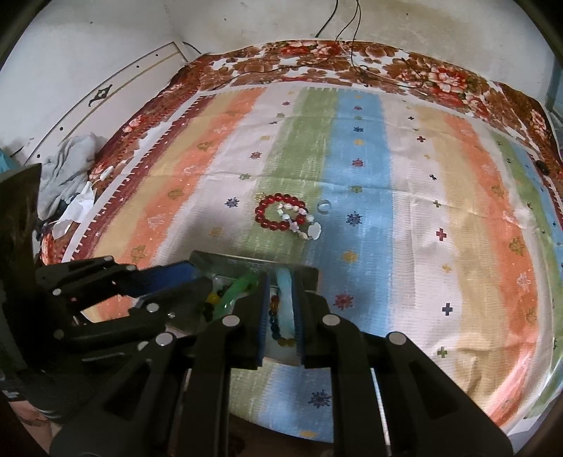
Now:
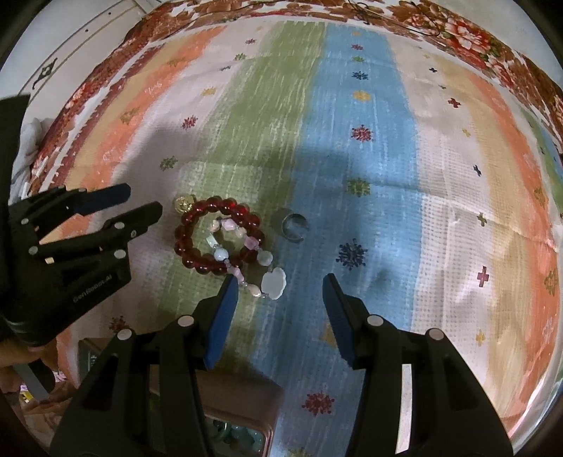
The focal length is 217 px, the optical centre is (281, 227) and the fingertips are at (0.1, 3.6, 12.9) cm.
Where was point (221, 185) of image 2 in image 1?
[281, 188]
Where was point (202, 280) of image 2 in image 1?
[272, 234]
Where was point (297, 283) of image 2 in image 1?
[326, 232]
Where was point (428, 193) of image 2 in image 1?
[396, 190]
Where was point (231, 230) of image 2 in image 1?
[289, 209]
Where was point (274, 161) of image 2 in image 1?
[311, 177]
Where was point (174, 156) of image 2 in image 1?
[248, 173]
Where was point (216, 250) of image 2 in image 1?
[282, 215]
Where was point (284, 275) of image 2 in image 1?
[320, 226]
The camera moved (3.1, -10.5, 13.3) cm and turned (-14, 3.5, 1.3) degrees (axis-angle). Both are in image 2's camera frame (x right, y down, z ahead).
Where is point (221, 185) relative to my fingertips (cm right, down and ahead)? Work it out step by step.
Same point in image 1: (281, 188)
Lens distortion: small
With the camera's turn undone = (281, 188) rotated by (14, -3.5, -1.3) degrees = (266, 130)
Disparity in y = 130 − 185 = -55 px
Pixels from centre = 130 − 227 = -97 px
Depth = (focal length × move down − pixels from centre × move ahead) ÷ disparity = (217 × (-10.5) − (-97) × 13.3) ÷ (-55) = (-2278.5 − (-1290.1)) ÷ (-55) = -988.4 ÷ (-55) = 18.0 cm
Right of the camera ≈ -5.2 cm
Down from the camera ≈ -3.7 cm
Offset = (right, down, depth) − fingertips = (-5.2, -3.7, 18.0) − (0.1, 3.6, 12.9) = (-5.3, -7.3, 5.1) cm
Would the fingertips close on that exact spot? no
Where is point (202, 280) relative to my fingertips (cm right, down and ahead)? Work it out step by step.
Same point in image 1: (272, 234)
Lens distortion: small
With the camera's turn undone = (272, 234) rotated by (14, -3.5, -1.3) degrees = (258, 181)
Disparity in y = 181 − 280 = -99 px
Pixels from centre = 181 − 227 = -46 px
Depth = (focal length × move down − pixels from centre × move ahead) ÷ disparity = (217 × (-10.5) − (-46) × 13.3) ÷ (-99) = (-2278.5 − (-611.8)) ÷ (-99) = -1666.7 ÷ (-99) = 16.8 cm
Right of the camera ≈ -6.6 cm
Down from the camera ≈ 4.4 cm
Offset = (right, down, depth) − fingertips = (-6.6, 4.4, 16.8) − (0.1, 3.6, 12.9) = (-6.7, 0.8, 3.9) cm
Would the fingertips close on that exact spot? no
